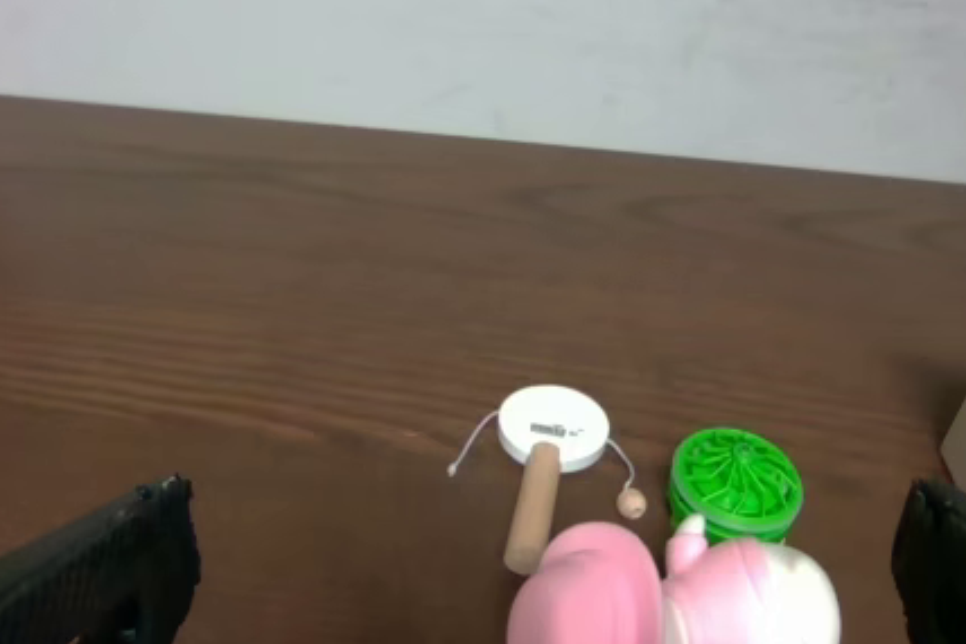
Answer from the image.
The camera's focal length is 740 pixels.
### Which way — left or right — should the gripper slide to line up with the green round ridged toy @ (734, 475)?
Right

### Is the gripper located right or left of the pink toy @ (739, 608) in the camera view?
Left

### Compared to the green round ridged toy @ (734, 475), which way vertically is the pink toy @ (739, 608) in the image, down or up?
Down

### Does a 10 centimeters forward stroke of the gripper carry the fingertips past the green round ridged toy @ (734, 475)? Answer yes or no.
No

